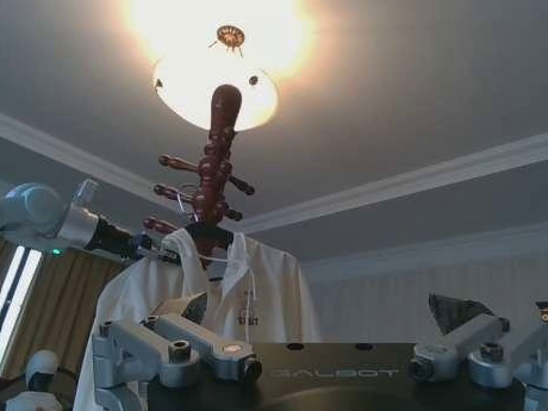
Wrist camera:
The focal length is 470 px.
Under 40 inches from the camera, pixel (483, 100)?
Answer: Nope
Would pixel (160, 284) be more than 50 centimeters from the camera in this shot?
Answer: Yep
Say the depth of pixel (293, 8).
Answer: Approximately 209.8 centimeters
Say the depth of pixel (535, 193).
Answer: Approximately 305.0 centimeters
